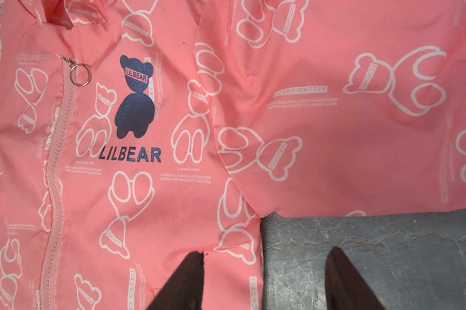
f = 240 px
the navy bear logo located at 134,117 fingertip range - 17.9 centimetres
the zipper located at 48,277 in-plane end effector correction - left by 20.2 centimetres, down by 12.5 centimetres
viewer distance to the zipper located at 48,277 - 22.7 centimetres
